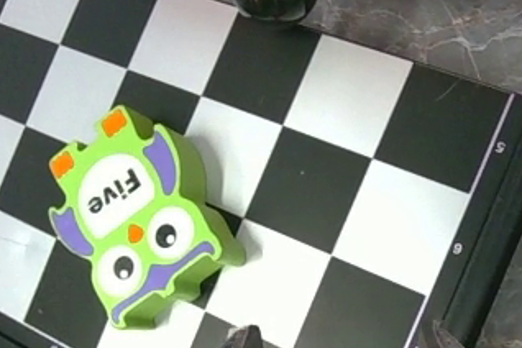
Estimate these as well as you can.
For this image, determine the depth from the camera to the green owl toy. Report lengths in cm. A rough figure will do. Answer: 24 cm
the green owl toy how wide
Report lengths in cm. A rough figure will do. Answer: 5 cm
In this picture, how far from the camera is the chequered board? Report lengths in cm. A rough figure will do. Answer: 29 cm
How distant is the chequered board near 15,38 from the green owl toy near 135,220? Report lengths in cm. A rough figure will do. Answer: 11 cm
